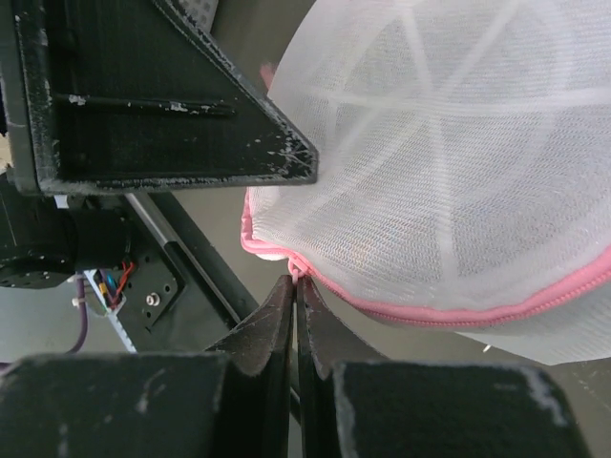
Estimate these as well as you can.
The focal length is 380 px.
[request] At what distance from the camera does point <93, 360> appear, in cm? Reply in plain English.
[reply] Approximately 3.3 centimeters.
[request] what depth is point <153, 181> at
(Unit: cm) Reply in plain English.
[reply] It's 10.9 centimeters away.
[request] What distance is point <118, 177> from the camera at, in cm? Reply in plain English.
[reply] Estimated at 10.6 centimeters.
